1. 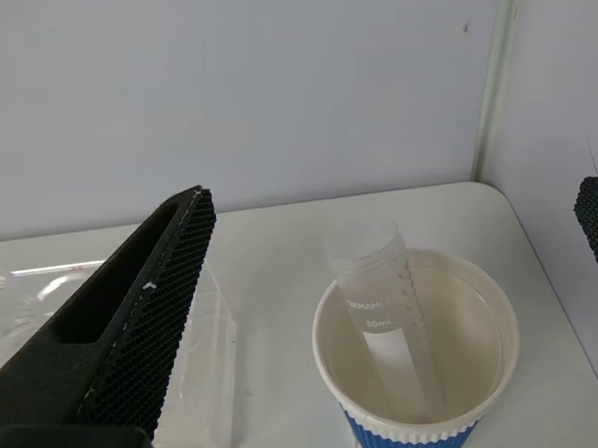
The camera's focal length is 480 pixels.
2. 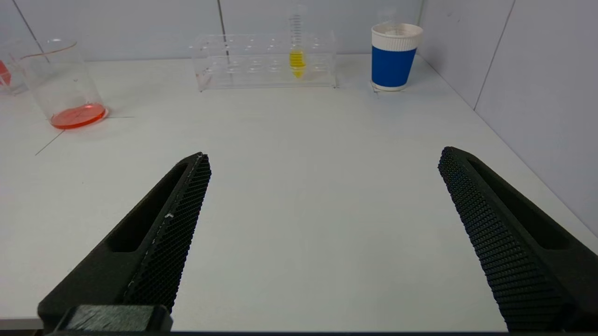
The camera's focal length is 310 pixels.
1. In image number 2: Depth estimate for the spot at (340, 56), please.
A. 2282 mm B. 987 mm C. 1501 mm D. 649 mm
D.
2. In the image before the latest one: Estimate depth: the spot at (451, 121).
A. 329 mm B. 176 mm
A.
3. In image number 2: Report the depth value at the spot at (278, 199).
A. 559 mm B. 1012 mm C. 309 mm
C.
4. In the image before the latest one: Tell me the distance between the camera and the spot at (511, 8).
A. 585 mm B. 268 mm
B.
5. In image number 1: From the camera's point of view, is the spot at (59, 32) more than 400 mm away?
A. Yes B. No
B.
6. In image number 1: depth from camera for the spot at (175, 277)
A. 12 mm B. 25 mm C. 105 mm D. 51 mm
C.
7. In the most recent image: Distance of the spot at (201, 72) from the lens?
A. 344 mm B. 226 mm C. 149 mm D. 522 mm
D.
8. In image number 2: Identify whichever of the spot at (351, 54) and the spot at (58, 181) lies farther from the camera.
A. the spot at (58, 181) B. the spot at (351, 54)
B.
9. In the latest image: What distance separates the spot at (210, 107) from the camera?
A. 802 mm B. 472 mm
B.
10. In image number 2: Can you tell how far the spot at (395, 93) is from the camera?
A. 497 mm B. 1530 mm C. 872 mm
A.
